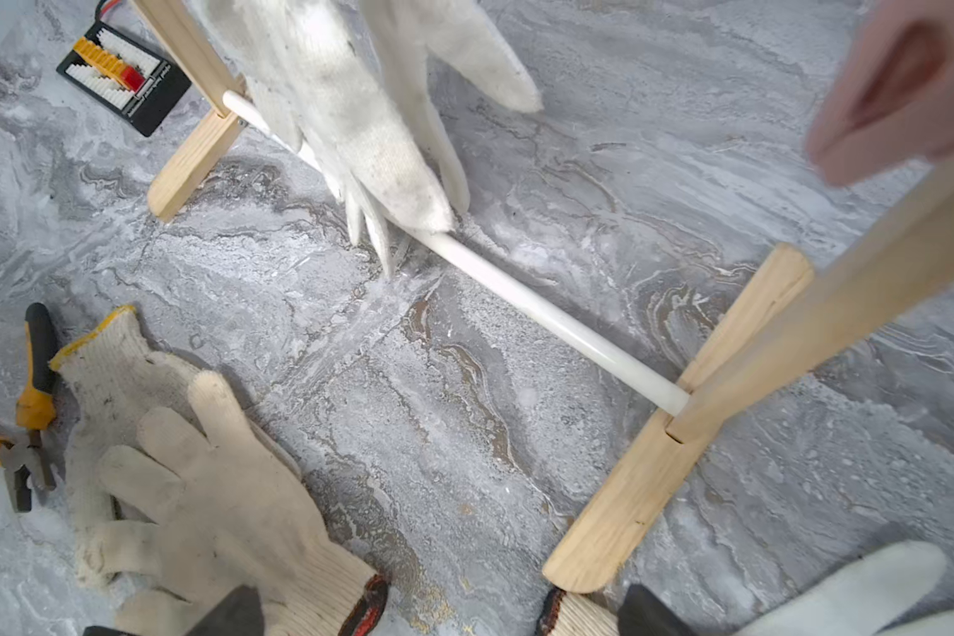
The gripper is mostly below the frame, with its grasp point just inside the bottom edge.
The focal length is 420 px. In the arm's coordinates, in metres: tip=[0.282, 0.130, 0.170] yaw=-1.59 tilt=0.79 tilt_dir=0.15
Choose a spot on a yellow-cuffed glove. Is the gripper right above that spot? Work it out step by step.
Yellow-cuffed glove: pixel (110, 368)
Where the gripper would land: (492, 552)
Offset right in the image ≈ -0.293 m
Offset up in the image ≈ 0.120 m
Image right, in the arm's axes = (cos(yaw), sin(yaw)) = (cos(-1.59), sin(-1.59)) = (-0.019, -1.000)
Image up, in the arm's axes = (-sin(yaw), cos(yaw)) = (1.000, -0.019)
Move = offset right × image right + offset up × image up = -0.293 × (-0.019, -1.000) + 0.120 × (1.000, -0.019) = (0.126, 0.291) m
Goal = tip + move = (0.282, 0.130) + (0.126, 0.291) = (0.408, 0.421) m
Distance to move = √(0.126² + 0.291²) = 0.317 m
Lined up (within 0.02 m)? 0.317 ≥ 0.02, so no
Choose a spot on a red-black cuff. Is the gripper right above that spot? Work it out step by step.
Red-black cuff: pixel (359, 630)
Where the gripper would land: (492, 552)
Offset right in the image ≈ -0.078 m
Offset up in the image ≈ -0.041 m
Image right, in the arm's axes = (cos(yaw), sin(yaw)) = (cos(-1.59), sin(-1.59)) = (-0.019, -1.000)
Image up, in the arm's axes = (-sin(yaw), cos(yaw)) = (1.000, -0.019)
Move = offset right × image right + offset up × image up = -0.078 × (-0.019, -1.000) + (-0.041) × (1.000, -0.019) = (-0.040, 0.079) m
Goal = tip + move = (0.282, 0.130) + (-0.040, 0.079) = (0.242, 0.209) m
Distance to move = √((-0.040)² + 0.079²) = 0.089 m
Lined up (within 0.02 m)? 0.089 ≥ 0.02, so no
